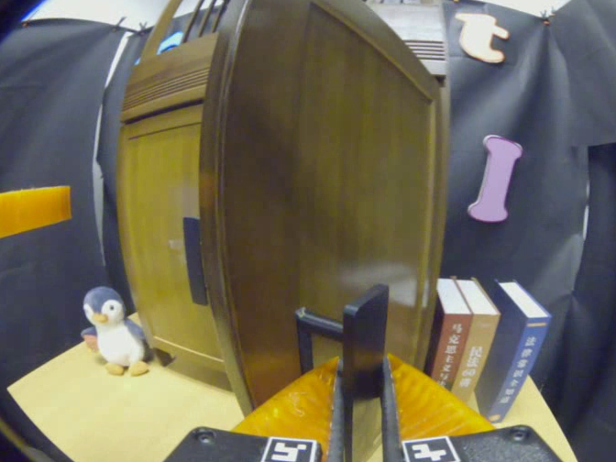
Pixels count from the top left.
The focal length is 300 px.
I want to know how far pixel (413, 123) is from the camera. [inches]
=> 10.1
So how far is pixel (129, 338) from pixel (545, 384) (inches)?
=> 58.3
I want to know how far pixel (434, 34) is from the camera. [inches]
=> 10.4
I'd like to know which is nearer the camera: pixel (153, 104) or pixel (545, 384).
=> pixel (153, 104)
Estimate the distance that separates pixel (143, 213) and pixel (434, 34). [inches]
=> 21.2
Pixel (566, 99): how much farther than pixel (129, 338) (inches)?
=> 3.4
Check whether the distance from the camera to pixel (143, 213) is below 45 in. Answer yes or no.
=> Yes
